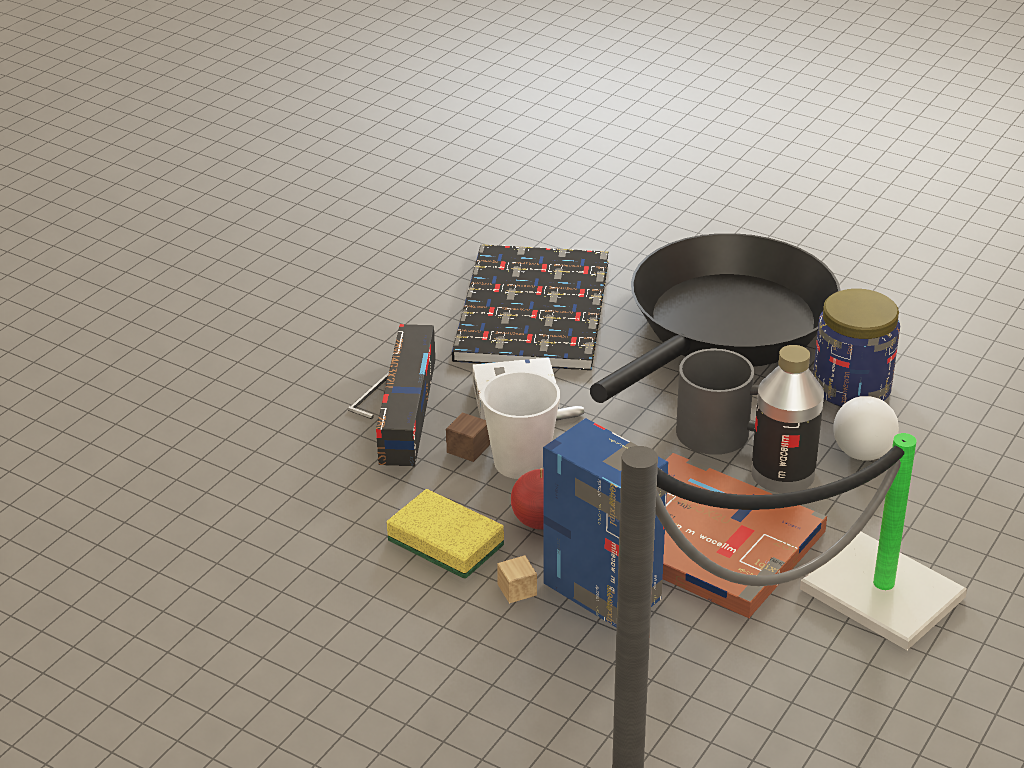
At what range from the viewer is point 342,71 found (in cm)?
262.4

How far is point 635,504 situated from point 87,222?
1221 mm

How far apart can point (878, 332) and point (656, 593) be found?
1.325 feet

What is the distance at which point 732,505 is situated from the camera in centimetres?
138.7

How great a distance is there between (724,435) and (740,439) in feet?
0.080

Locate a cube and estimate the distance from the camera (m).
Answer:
(467, 437), 1.856 m

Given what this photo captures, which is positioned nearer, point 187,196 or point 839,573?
point 839,573

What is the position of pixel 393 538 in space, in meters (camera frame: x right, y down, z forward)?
(-0.117, 0.152, 1.766)

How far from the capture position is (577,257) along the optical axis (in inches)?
85.45

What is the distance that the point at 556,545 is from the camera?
1675 millimetres

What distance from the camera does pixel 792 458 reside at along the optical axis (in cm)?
179.8

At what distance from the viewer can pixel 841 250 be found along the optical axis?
2204 mm

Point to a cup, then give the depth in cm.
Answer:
(520, 419), 178.9 cm

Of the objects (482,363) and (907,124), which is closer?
(482,363)

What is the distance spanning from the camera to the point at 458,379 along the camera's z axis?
1.993m

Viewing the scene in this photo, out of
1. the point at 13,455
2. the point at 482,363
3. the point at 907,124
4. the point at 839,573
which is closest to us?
the point at 839,573

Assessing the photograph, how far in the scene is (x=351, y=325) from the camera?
2.083 meters

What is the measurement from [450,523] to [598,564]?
0.591ft

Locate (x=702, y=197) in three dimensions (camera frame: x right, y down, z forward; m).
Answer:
(0.246, -0.241, 2.314)
